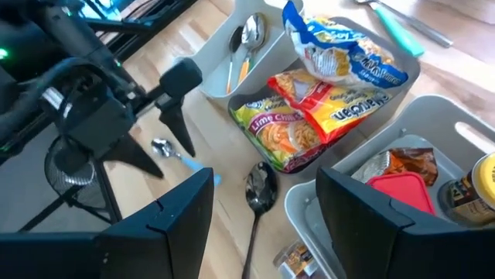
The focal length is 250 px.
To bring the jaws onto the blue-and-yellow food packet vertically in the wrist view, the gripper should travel 38mm up.
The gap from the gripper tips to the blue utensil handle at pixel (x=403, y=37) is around 365mm.
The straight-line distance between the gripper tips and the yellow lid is 183mm.
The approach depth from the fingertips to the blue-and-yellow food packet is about 160mm.
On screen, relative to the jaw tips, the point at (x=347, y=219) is lower.
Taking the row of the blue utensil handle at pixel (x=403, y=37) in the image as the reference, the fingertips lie below it.
